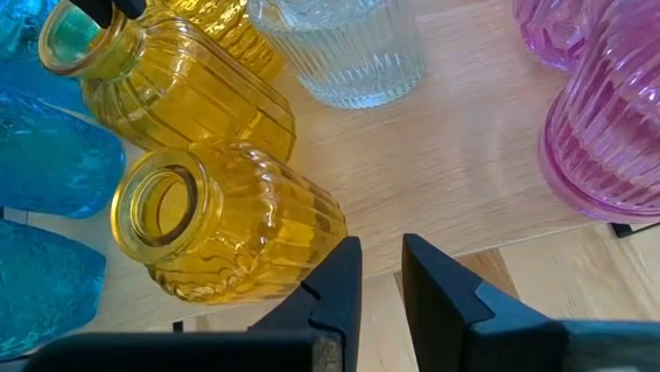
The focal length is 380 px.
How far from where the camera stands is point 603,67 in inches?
3.89

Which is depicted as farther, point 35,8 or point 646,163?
point 35,8

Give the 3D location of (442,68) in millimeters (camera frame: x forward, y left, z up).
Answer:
(201, -61, 63)

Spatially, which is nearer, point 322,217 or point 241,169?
point 241,169

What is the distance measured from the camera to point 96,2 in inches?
4.62

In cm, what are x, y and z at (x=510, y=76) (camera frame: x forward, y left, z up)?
(18.7, -9.1, 5.5)

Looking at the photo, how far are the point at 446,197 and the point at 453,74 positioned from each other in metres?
0.07

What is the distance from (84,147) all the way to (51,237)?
0.05m

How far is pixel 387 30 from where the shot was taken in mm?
158

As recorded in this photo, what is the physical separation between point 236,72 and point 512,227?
142 millimetres

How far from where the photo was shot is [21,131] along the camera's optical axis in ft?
0.65

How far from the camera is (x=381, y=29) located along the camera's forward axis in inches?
6.12

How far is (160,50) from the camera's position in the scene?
0.454ft

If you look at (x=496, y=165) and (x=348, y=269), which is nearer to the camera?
(x=348, y=269)

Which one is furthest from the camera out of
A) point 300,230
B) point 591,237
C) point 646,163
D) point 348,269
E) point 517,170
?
point 591,237

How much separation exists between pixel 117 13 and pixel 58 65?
2.8 centimetres

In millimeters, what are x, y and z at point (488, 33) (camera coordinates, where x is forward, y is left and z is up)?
(196, -84, 81)

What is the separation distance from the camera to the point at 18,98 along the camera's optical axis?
203mm

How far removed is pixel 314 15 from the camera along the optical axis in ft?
0.48

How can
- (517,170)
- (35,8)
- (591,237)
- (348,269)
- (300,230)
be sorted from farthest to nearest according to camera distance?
(591,237) > (35,8) > (517,170) > (300,230) > (348,269)

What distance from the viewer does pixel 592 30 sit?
10.6 cm

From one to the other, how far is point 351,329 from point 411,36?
0.15 metres

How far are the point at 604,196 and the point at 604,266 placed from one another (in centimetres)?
17.8
